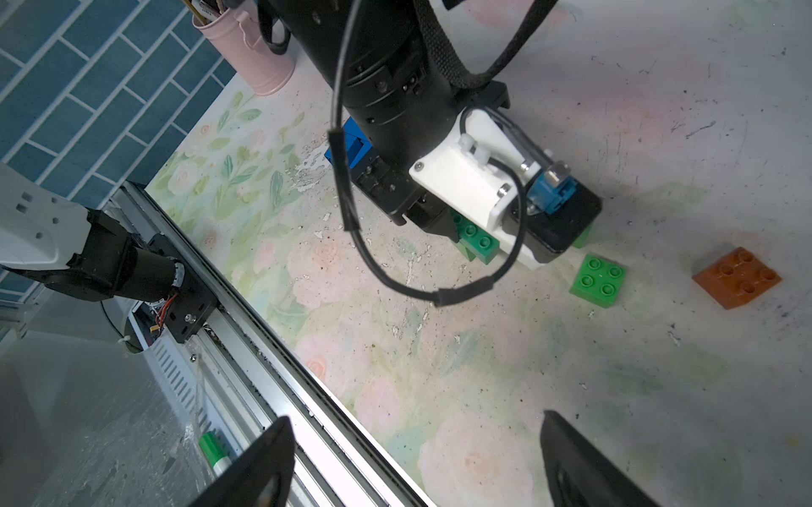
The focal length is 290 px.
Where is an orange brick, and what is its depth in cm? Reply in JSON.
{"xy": [736, 277], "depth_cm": 21.2}
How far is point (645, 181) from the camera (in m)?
0.27
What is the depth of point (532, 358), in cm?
25.3
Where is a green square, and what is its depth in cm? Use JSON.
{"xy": [597, 281], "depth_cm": 24.2}
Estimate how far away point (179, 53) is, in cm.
53.7
